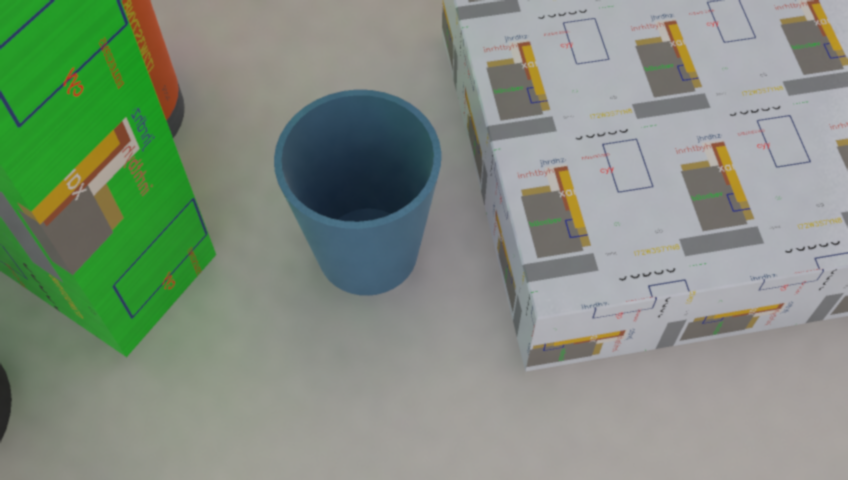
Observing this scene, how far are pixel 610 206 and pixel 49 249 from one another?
21.5cm

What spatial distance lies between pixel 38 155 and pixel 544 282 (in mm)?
189

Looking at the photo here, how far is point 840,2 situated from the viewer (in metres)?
0.468

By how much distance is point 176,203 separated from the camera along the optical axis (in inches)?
16.21

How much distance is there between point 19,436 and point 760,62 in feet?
1.163

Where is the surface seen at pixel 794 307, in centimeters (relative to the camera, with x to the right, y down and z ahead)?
(15.5, 2.8, 42.8)

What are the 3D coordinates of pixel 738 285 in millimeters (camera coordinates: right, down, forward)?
(122, 18, 398)

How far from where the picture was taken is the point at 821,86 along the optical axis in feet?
1.459

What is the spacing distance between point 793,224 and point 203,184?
0.864 feet

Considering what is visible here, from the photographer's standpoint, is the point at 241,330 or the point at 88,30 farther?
the point at 241,330

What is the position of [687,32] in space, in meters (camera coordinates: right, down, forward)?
(0.118, -0.093, 0.460)

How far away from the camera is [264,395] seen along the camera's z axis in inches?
17.02

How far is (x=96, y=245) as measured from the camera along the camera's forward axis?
1.238ft

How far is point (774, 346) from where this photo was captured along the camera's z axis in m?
0.442

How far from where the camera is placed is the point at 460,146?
0.495 meters

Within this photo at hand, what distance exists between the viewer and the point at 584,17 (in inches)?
18.29

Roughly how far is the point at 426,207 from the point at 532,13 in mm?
120

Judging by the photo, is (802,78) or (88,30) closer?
(88,30)

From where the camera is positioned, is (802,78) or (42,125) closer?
(42,125)

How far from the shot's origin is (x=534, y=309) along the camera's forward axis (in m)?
0.393

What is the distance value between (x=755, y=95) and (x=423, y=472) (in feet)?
0.702
